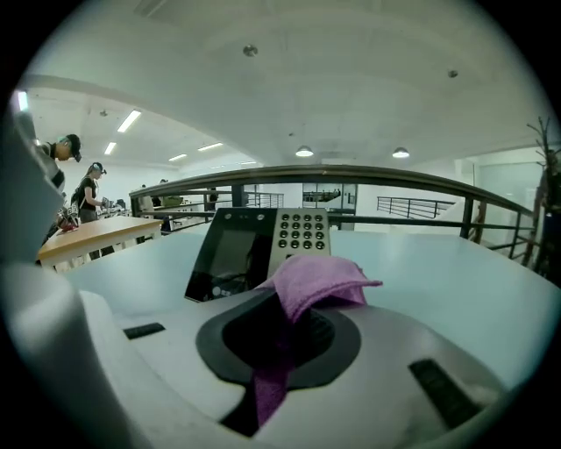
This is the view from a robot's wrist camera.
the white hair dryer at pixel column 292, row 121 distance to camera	white hair dryer not visible
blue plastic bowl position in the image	not visible
